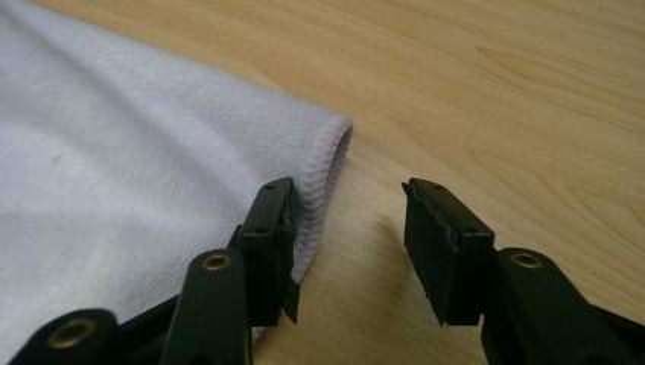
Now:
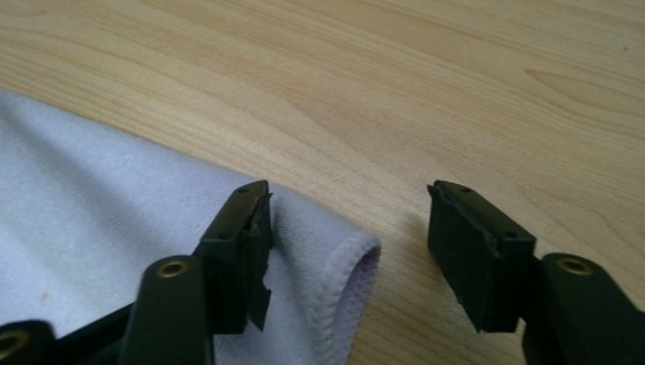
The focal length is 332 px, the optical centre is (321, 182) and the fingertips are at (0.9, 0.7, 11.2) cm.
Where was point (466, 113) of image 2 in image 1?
[422, 83]
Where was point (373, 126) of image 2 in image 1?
[337, 93]
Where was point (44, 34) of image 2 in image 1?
out of view
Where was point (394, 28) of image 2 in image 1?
[359, 5]
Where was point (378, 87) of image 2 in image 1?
[342, 58]
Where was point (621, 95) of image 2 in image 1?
[556, 72]
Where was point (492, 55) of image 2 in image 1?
[447, 33]
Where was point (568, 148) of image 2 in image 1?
[510, 116]
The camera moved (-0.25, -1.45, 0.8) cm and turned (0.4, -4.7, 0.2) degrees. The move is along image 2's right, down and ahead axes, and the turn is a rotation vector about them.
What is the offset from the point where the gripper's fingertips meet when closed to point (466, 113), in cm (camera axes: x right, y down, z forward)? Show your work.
Same point in image 1: (422, 83)
Lens distortion: small
Without the rotation = (422, 83) rotated by (-0.4, 4.7, -0.2) degrees = (452, 82)
Shift in y = 82 − 113 = -31 px
Pixels from centre = 82 − 182 = -100 px
Depth = (focal length × move down − pixels from centre × move ahead) / shift = (332 × (-1.45) − (-100) × 0.8) / (-31) = (-481.4 − (-80)) / (-31) = -401.4 / (-31) = 12.9 cm
Right of the camera = (x − centre x) × depth / focal length = (466 − 321) × 12.9 / 332 = 5.6 cm
Down from the camera = (y − centre y) × depth / focal length = (113 − 182) × 12.9 / 332 = -2.7 cm
From the fingertips = (right, down, depth) − fingertips = (5.6, -2.7, 12.9) − (0.9, 0.7, 11.2) = (4.7, -3.4, 1.7) cm
Would the fingertips close on that exact spot? no
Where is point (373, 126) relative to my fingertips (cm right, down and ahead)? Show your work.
Same point in image 1: (337, 93)
Lens distortion: small
Without the rotation = (337, 93) rotated by (-0.4, 4.7, -0.2) degrees = (364, 95)
Shift in y = 95 − 126 = -31 px
Pixels from centre = 95 − 182 = -87 px
Depth = (focal length × move down − pixels from centre × move ahead) / shift = (332 × (-1.45) − (-87) × 0.8) / (-31) = (-481.4 − (-69.6)) / (-31) = -411.8 / (-31) = 13.3 cm
Right of the camera = (x − centre x) × depth / focal length = (373 − 321) × 13.3 / 332 = 2.1 cm
Down from the camera = (y − centre y) × depth / focal length = (126 − 182) × 13.3 / 332 = -2.2 cm
From the fingertips = (right, down, depth) − fingertips = (2.1, -2.2, 13.3) − (0.9, 0.7, 11.2) = (1.2, -2.9, 2.1) cm
Would the fingertips close on that exact spot? no
